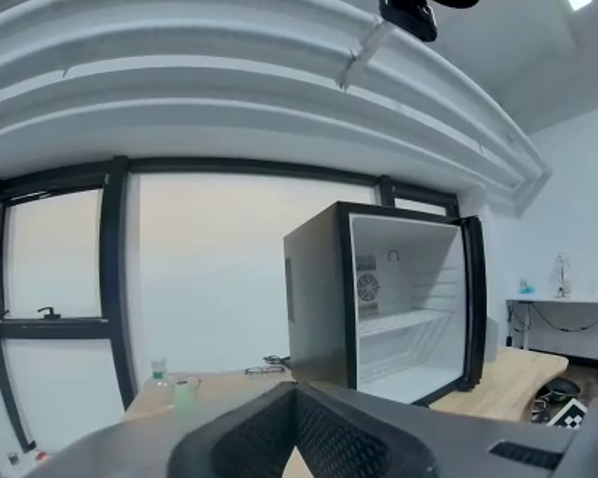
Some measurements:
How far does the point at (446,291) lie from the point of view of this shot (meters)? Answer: 0.557 m, roughly.
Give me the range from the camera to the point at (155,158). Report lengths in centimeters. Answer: The camera is 106.8 cm from the point at (155,158).
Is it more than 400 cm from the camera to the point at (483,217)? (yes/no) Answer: No
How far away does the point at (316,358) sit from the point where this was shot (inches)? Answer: 18.2 in or so.
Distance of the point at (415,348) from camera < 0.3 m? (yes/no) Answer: No
